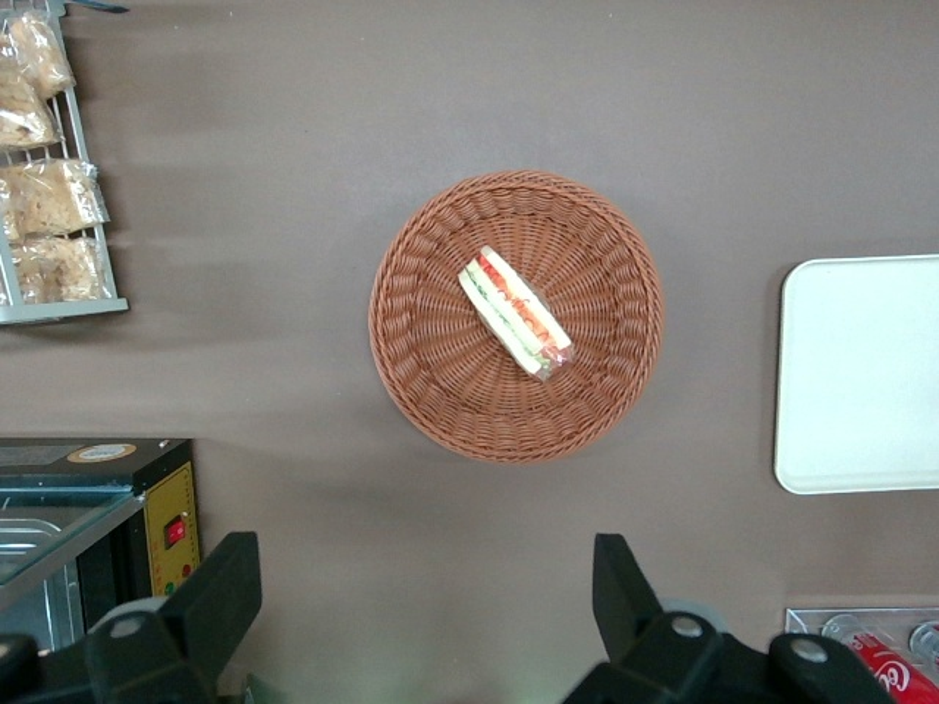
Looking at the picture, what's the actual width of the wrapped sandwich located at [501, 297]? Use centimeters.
5.1 cm.
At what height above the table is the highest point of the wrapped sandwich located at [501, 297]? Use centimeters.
12.8 cm.
